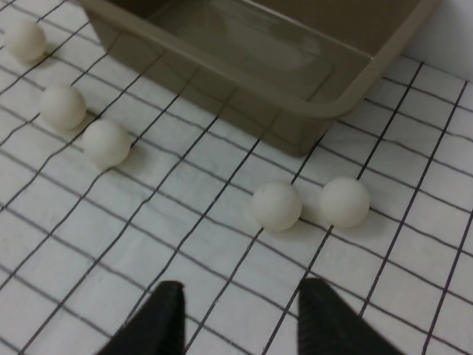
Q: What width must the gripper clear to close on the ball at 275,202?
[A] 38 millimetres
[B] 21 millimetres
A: A
